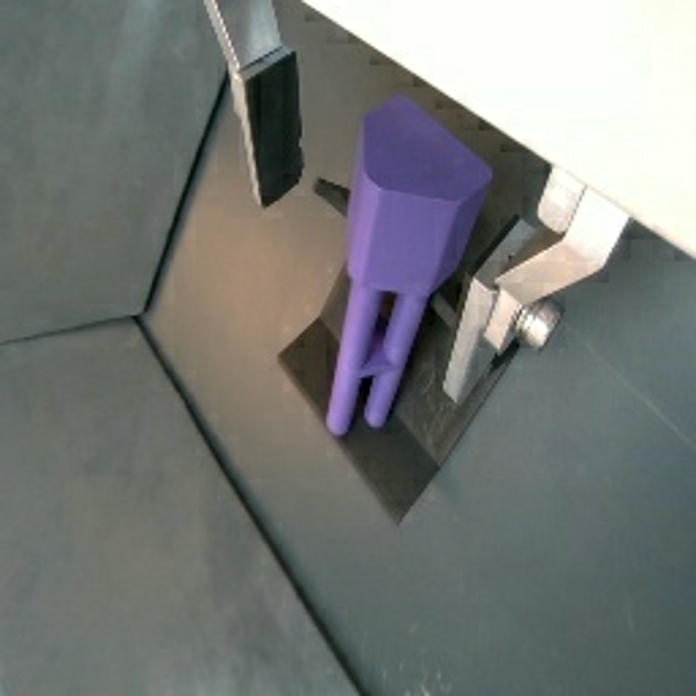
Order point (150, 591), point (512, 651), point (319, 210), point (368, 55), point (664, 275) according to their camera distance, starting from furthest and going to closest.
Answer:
point (150, 591) → point (319, 210) → point (368, 55) → point (512, 651) → point (664, 275)

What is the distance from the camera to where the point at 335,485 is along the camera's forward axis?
1.082 feet

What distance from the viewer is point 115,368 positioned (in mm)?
422

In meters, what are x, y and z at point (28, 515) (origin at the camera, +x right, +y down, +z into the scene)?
(-0.274, 0.110, 0.370)

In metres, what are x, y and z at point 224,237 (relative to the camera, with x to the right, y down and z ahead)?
(-0.102, -0.073, 0.375)

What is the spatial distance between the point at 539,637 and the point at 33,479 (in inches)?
16.57

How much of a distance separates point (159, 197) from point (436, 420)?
0.291 metres

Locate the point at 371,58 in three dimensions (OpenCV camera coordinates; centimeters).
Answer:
(2.1, -15.0, 29.1)

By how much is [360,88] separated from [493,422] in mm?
193

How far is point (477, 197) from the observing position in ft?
0.555

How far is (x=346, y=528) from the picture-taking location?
32.7 cm

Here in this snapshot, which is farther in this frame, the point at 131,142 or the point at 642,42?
the point at 131,142

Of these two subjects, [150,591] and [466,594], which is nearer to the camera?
[466,594]

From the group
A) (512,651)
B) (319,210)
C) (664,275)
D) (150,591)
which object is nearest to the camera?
(664,275)

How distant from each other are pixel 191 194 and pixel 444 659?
1.169 feet

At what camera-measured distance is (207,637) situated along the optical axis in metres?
0.333

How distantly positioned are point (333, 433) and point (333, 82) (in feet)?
0.622

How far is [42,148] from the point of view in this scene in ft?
1.199

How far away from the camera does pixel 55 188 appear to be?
0.379m

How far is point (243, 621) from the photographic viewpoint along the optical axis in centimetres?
33.7

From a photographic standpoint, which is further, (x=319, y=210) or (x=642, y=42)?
(x=319, y=210)

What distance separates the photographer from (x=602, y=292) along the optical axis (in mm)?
230

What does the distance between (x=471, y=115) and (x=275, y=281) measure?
6.82 inches
